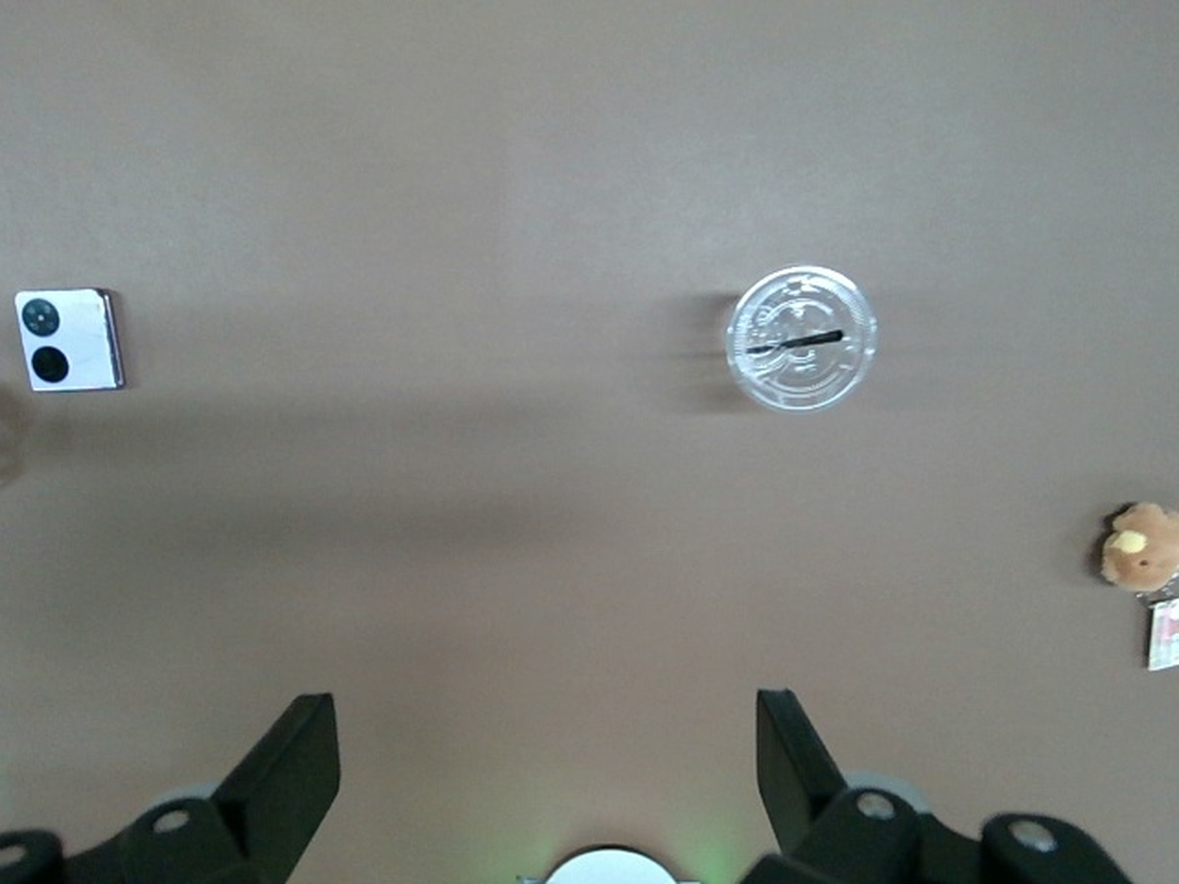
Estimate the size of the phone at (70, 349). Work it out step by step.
True size: about 8.7 cm
Edge pixels: (61, 289), (77, 391)
Apparent size = sqrt((77 - 61)^2 + (391 - 289)^2) = 103 px
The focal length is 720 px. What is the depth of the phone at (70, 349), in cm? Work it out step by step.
Depth = focal length * true size / apparent size = 720 * 8.7 / 103 = 60.8 cm
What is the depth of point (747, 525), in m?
0.65
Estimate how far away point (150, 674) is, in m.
0.69
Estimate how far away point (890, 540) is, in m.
0.65
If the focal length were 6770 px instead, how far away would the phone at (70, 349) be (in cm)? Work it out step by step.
Depth = focal length * true size / apparent size = 6770 * 8.7 / 103 = 571.8 cm
